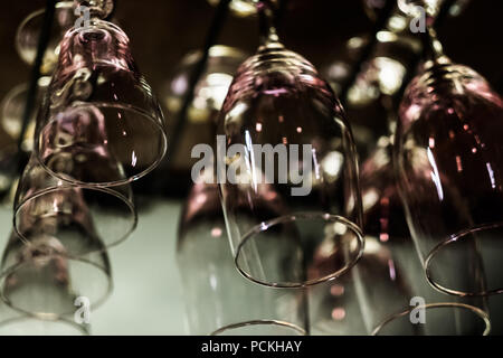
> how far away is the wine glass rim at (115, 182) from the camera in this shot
Close to 56.2 cm.
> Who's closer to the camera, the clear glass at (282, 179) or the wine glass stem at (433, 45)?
The clear glass, it seems.
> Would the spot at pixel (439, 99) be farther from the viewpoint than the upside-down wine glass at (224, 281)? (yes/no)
No
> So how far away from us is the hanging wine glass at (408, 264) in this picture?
That's 70.0 cm.
